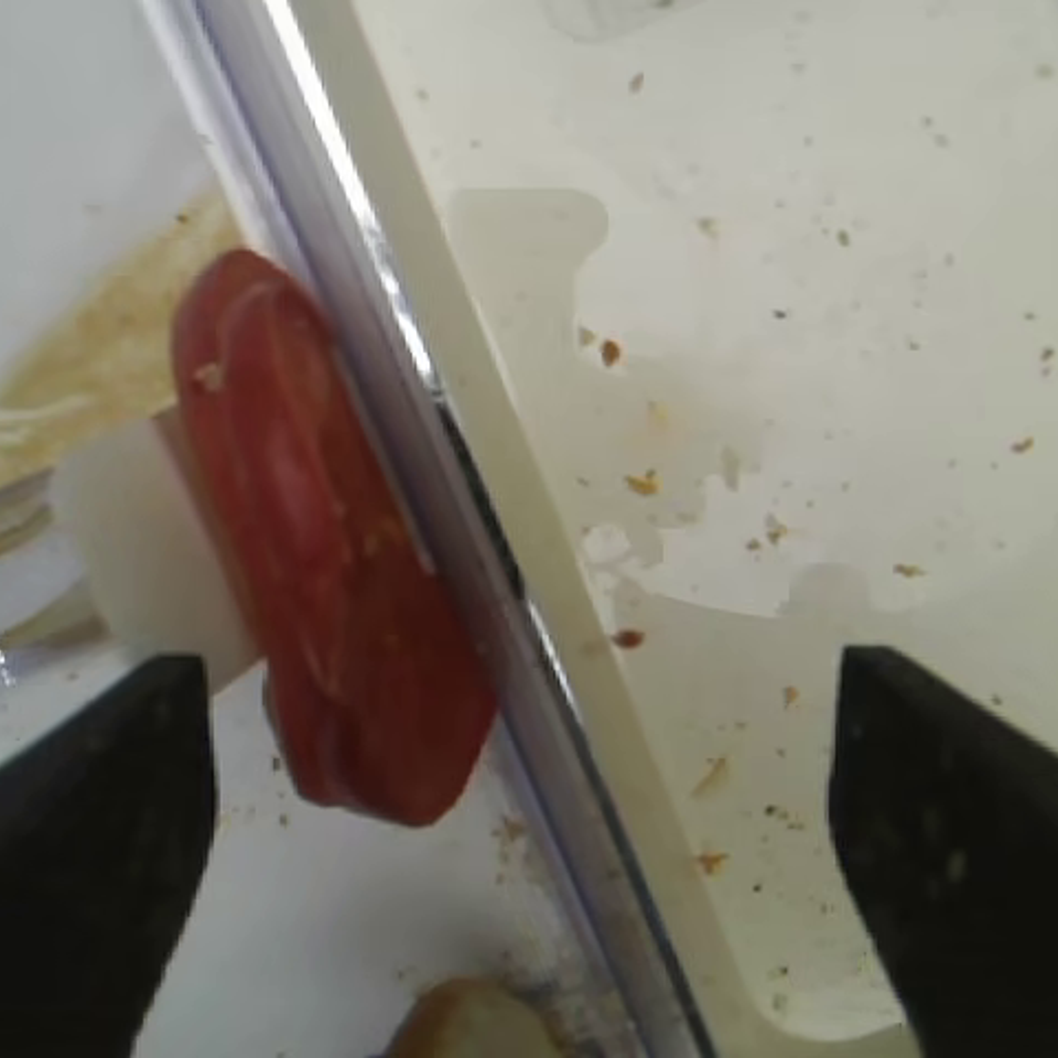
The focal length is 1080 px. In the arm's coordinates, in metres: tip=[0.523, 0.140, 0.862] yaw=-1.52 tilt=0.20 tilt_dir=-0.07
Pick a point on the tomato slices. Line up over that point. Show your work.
Tomato slices: at (333, 578)
Where the gripper would land: (508, 565)
Gap right in the image ~ -0.026 m
Gap up in the image ~ 0.009 m
Image right, in the arm's axes = (cos(yaw), sin(yaw)) = (cos(-1.52), sin(-1.52)) = (0.051, -0.999)
Image up, in the arm's axes = (-sin(yaw), cos(yaw)) = (0.999, 0.051)
Move = gap right * image right + gap up * image up = -0.026 * (0.051, -0.999) + 0.009 * (0.999, 0.051) = (0.008, 0.026) m
New position = tip + move = (0.523, 0.140) + (0.008, 0.026) = (0.531, 0.166) m
Distance to move = sqrt(0.008**2 + 0.026**2) = 0.027 m
Lined up before moving (within 0.02 m)? 0.027 >= 0.02, so no
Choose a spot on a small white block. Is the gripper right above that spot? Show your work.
Small white block: at (146, 549)
Where the gripper would land: (508, 565)
Gap right in the image ~ -0.050 m
Gap up in the image ~ 0.014 m
Image right, in the arm's axes = (cos(yaw), sin(yaw)) = (cos(-1.52), sin(-1.52)) = (0.051, -0.999)
Image up, in the arm's axes = (-sin(yaw), cos(yaw)) = (0.999, 0.051)
Move = gap right * image right + gap up * image up = -0.050 * (0.051, -0.999) + 0.014 * (0.999, 0.051) = (0.011, 0.051) m
New position = tip + move = (0.523, 0.140) + (0.011, 0.051) = (0.534, 0.191) m
Distance to move = sqrt(0.011**2 + 0.051**2) = 0.052 m
Lined up (within 0.02 m)? 0.052 >= 0.02, so no
